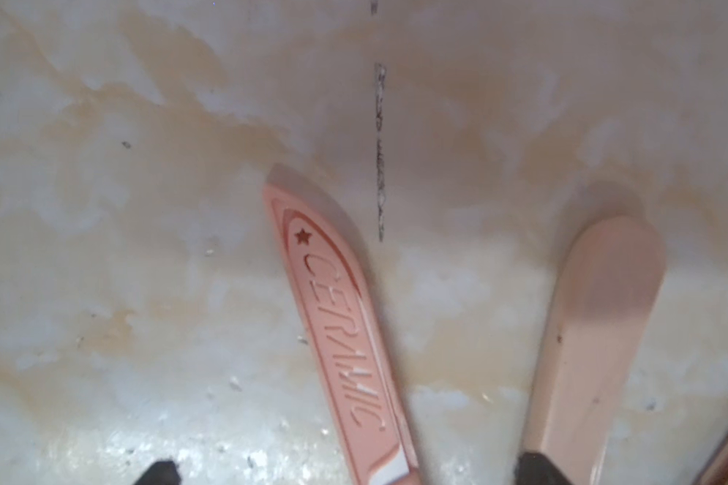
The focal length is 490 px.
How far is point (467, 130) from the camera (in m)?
0.128
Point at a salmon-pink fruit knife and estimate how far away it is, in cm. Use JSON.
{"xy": [325, 279], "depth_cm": 13.4}
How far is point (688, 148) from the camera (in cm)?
12.8
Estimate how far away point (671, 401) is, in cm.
14.0
